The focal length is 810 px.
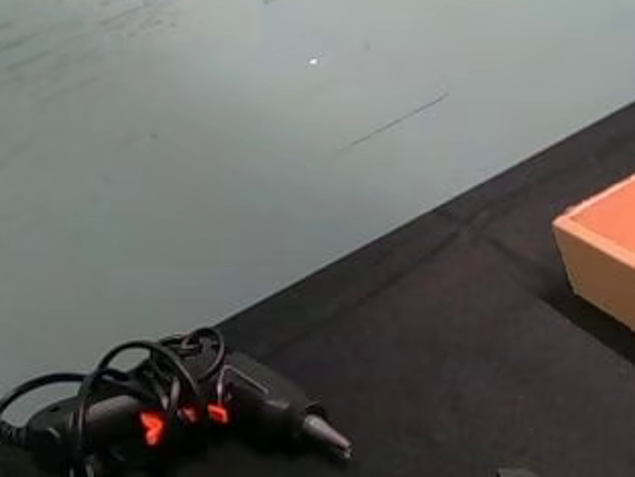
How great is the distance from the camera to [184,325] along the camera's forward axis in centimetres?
76.9

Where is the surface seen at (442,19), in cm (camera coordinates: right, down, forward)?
(11.7, -20.5, 74.1)

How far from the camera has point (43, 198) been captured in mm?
684

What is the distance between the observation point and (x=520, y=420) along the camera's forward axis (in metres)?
0.321

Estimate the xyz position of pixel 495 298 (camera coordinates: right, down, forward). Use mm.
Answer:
(86, 29, 392)

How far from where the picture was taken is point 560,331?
35.6 cm

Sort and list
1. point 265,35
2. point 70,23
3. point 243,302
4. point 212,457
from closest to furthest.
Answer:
point 212,457, point 70,23, point 265,35, point 243,302

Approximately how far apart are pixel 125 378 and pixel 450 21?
50.3 cm

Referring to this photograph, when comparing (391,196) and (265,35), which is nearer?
(265,35)

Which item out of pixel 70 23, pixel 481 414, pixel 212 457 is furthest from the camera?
pixel 70 23

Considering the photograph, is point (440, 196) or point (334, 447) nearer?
point (334, 447)

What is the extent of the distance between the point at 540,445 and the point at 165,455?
17.1 centimetres

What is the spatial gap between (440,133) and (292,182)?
0.513ft

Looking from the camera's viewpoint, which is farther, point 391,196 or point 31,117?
point 391,196

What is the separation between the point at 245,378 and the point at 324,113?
41.2 centimetres

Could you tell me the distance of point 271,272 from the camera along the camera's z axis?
777 mm

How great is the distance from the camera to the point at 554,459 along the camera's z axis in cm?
29.8

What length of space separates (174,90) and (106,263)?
168 millimetres

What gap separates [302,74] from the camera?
28.23 inches

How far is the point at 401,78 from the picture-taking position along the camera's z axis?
0.749 m

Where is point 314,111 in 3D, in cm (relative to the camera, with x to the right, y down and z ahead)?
(-0.3, -11.7, 73.3)

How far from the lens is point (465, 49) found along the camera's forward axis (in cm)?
76.0

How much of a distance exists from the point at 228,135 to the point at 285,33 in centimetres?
10.3
